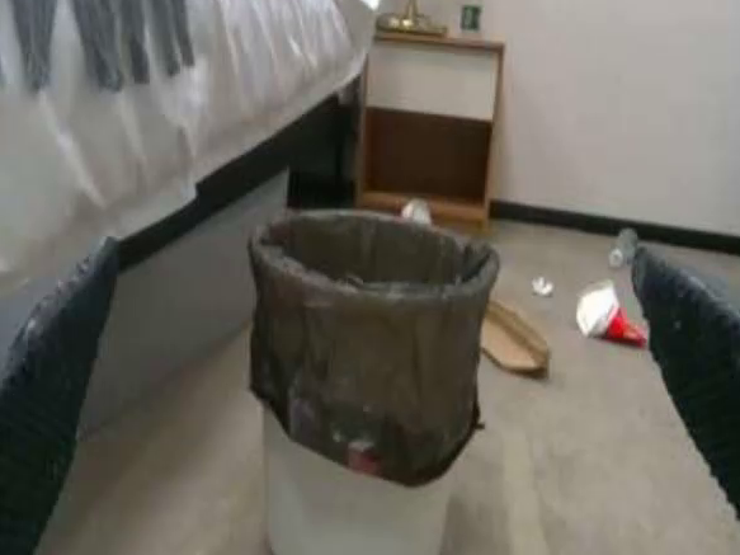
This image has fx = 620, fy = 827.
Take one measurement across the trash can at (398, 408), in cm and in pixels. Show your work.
Actual size ≈ 21.0 cm
Opposite edges: (264, 408), (477, 408)
Size in the image = 477 - 264 = 213 px
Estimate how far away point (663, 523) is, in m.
0.752
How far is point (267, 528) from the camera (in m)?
0.639
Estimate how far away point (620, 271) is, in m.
1.637
